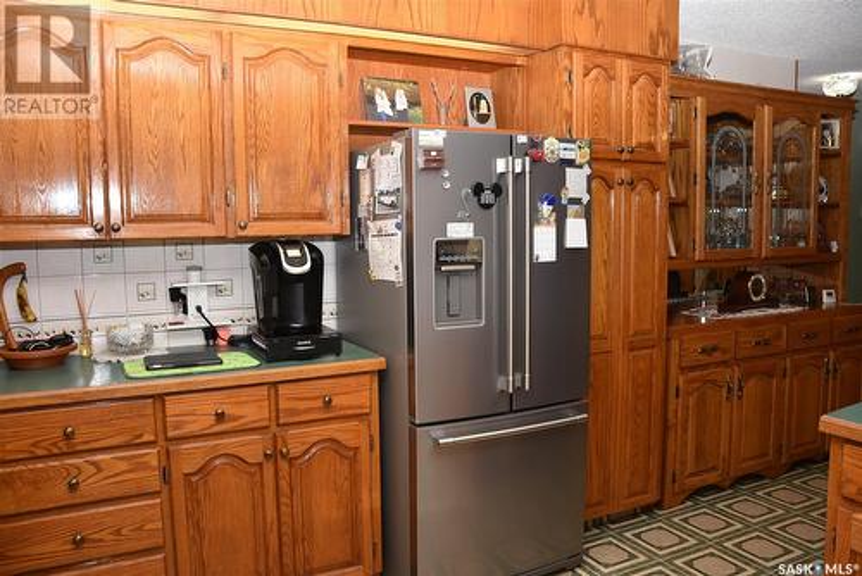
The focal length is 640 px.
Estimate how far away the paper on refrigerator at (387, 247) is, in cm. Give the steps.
Opposite edges: (384, 218), (384, 281)
True size ≈ 23.2 cm
Size in the image = 281 - 218 = 63 px
Distance from the camera = focal length * true size / size in the image = 640 * 23.2 / 63 = 235.7 cm
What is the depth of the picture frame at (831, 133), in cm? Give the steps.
Opposite edges: (830, 117), (830, 150)
True size ≈ 20.4 cm
Size in the image = 150 - 117 = 33 px
Distance from the camera = focal length * true size / size in the image = 640 * 20.4 / 33 = 395.6 cm
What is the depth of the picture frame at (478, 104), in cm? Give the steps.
Opposite edges: (480, 87), (480, 127)
True size ≈ 18.9 cm
Size in the image = 127 - 87 = 40 px
Distance from the camera = focal length * true size / size in the image = 640 * 18.9 / 40 = 302.4 cm
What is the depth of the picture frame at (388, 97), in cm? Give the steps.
Opposite edges: (363, 100), (421, 100)
True size ≈ 25.5 cm
Size in the image = 421 - 363 = 58 px
Distance from the camera = focal length * true size / size in the image = 640 * 25.5 / 58 = 281.4 cm
